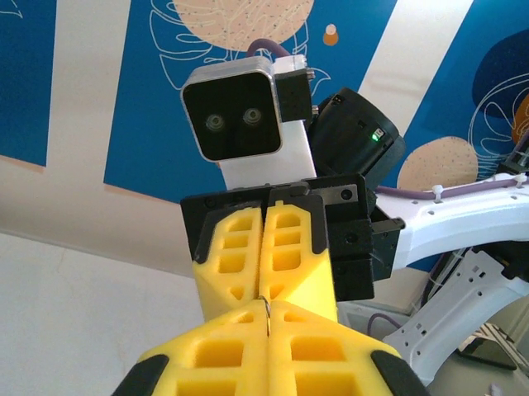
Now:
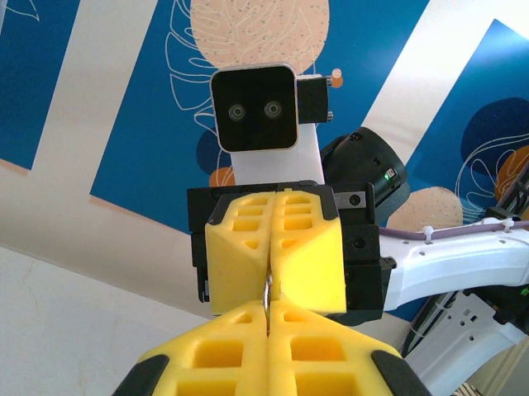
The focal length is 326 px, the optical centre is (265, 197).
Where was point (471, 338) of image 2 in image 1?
[479, 293]
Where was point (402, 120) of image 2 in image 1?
[405, 70]
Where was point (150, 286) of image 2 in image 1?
[173, 261]
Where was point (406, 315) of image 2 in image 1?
[422, 266]
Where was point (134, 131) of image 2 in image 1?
[134, 116]
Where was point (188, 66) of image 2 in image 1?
[176, 43]
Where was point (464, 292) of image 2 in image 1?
[473, 249]
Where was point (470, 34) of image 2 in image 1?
out of view
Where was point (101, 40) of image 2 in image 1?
[86, 27]
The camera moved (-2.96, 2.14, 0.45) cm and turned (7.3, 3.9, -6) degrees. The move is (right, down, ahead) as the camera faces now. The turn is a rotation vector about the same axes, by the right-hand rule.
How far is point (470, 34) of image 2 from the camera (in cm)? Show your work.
Same point in image 1: out of view, so can't triangulate
Estimated depth ~ 58.2 cm
